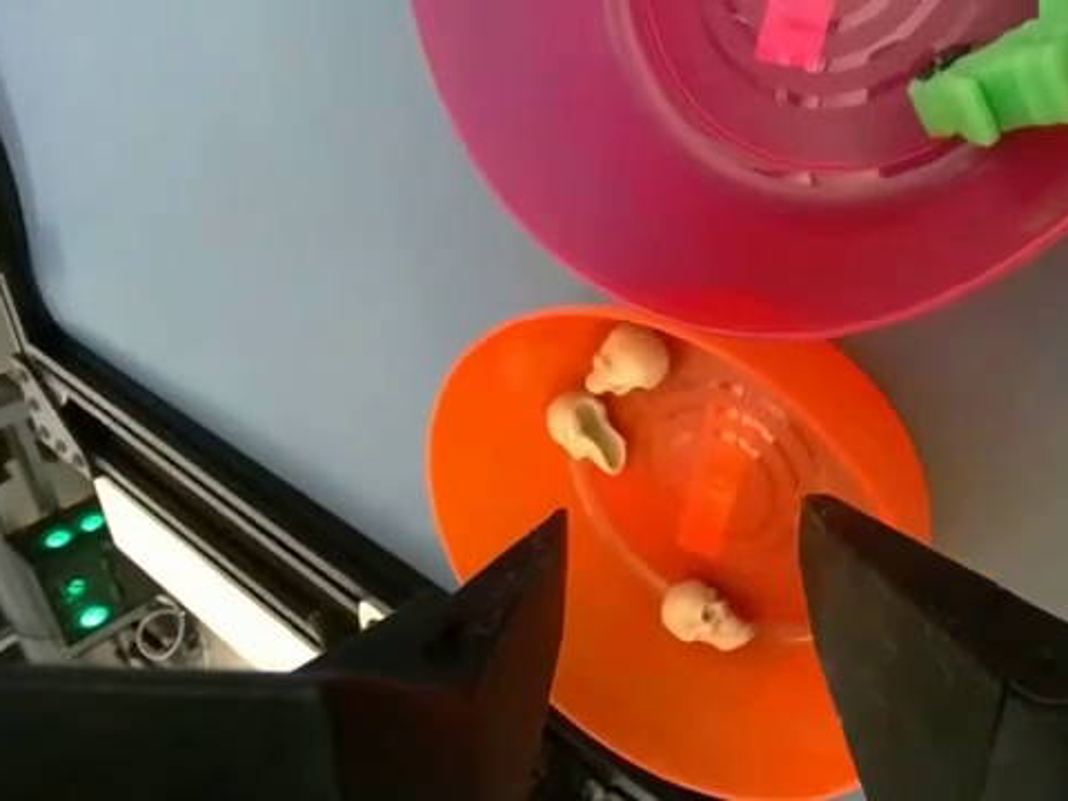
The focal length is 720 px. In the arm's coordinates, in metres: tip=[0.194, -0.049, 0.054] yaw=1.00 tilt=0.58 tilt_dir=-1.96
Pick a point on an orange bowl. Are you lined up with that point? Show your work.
Orange bowl: at (764, 421)
Where the gripper would land: (808, 384)
Error right in the picture ~ -0.008 m
Error up in the picture ~ -0.011 m
Picture right, in the arm's axes = (cos(yaw), sin(yaw)) = (cos(1.00), sin(1.00)) = (0.540, 0.841)
Picture up, in the arm's axes = (-sin(yaw), cos(yaw)) = (-0.841, 0.540)
Move = error right * picture right + error up * picture up = -0.008 * (0.540, 0.841) + (-0.011) * (-0.841, 0.540) = (0.005, -0.013) m
Target = tip + move = (0.194, -0.049) + (0.005, -0.013) = (0.199, -0.062) m
Length of the move = sqrt(0.005**2 + (-0.013)**2) = 0.014 m
Lined up (within 0.02 m)? 0.014 < 0.02, so yes
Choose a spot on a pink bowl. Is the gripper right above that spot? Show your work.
Pink bowl: at (735, 185)
Where the gripper would land: (808, 384)
Error right in the picture ~ -0.018 m
Error up in the picture ~ 0.042 m
Picture right, in the arm's axes = (cos(yaw), sin(yaw)) = (cos(1.00), sin(1.00)) = (0.540, 0.841)
Picture up, in the arm's axes = (-sin(yaw), cos(yaw)) = (-0.841, 0.540)
Move = error right * picture right + error up * picture up = -0.018 * (0.540, 0.841) + 0.042 * (-0.841, 0.540) = (-0.045, 0.008) m
Target = tip + move = (0.194, -0.049) + (-0.045, 0.008) = (0.149, -0.041) m
Length of the move = sqrt((-0.045)**2 + 0.008**2) = 0.046 m
Lined up (within 0.02 m)? 0.046 >= 0.02, so no
